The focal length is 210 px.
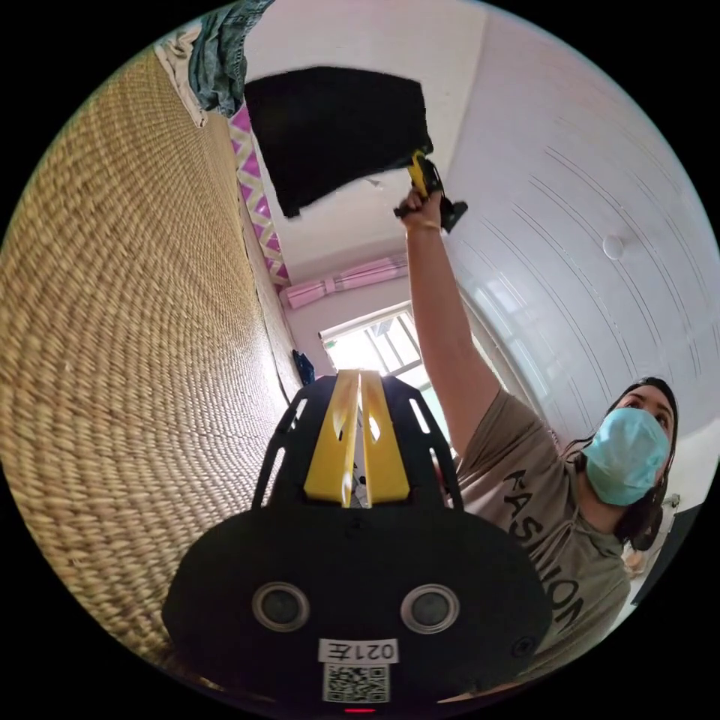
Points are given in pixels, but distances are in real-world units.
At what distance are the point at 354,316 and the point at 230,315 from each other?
2.947 metres

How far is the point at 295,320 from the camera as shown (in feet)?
10.133

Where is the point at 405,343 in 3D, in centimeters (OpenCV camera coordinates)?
(70.4, -39.5, 346.5)

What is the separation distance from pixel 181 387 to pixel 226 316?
25.9 cm

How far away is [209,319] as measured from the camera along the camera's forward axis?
28.0cm

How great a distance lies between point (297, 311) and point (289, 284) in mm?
585

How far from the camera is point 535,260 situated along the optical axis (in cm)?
204.5

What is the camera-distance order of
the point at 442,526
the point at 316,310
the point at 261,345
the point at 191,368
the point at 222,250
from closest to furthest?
the point at 442,526 < the point at 191,368 < the point at 222,250 < the point at 261,345 < the point at 316,310

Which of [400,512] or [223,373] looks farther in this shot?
[223,373]

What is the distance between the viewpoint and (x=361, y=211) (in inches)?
103.43

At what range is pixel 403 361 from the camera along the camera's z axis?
3349mm

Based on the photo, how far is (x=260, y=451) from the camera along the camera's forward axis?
11.68 inches

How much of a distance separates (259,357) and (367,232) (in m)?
3.306

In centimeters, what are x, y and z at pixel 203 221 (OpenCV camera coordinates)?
(-36.4, -33.0, 32.5)

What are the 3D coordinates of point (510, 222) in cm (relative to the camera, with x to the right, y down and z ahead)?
(203.2, -199.0, 206.4)

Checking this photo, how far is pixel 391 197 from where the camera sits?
2533 mm

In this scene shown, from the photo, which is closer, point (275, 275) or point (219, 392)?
point (219, 392)

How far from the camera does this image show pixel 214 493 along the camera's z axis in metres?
0.143

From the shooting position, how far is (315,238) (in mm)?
2765

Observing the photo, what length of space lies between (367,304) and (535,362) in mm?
2920

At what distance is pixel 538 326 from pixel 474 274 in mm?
1389

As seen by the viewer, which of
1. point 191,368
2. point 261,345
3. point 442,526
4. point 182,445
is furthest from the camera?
point 261,345
